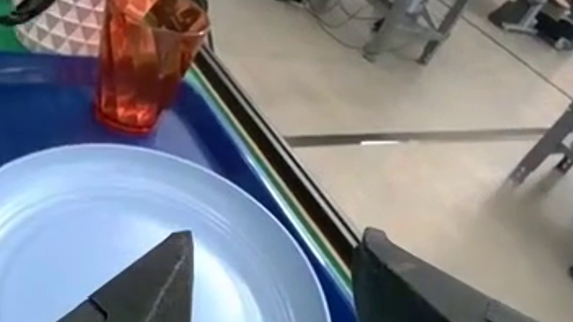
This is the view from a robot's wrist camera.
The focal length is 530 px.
I want to know how far pixel (328, 166) is from the camera. Answer: About 2.20 meters from the camera.
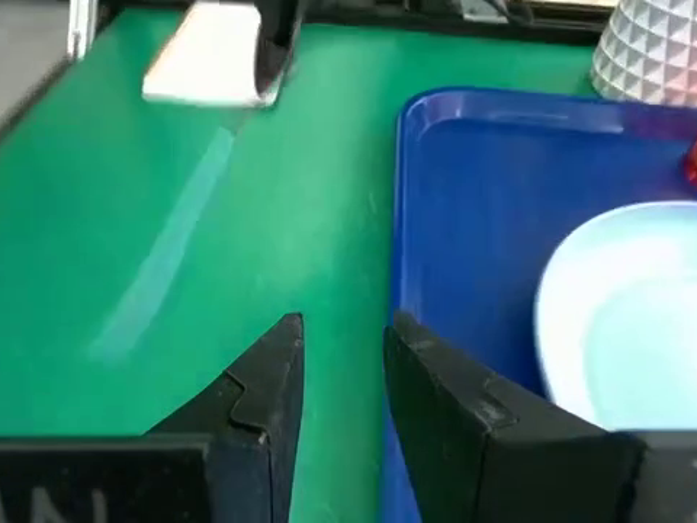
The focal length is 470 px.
I want to know how far pixel (462, 401) is from the camera. Answer: About 0.07 meters from the camera.
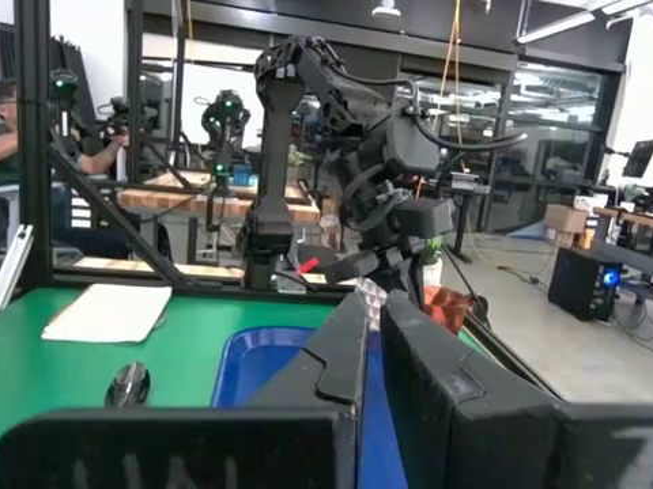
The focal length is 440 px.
I want to know how far pixel (350, 79) is from the camera. Answer: About 0.53 meters from the camera.
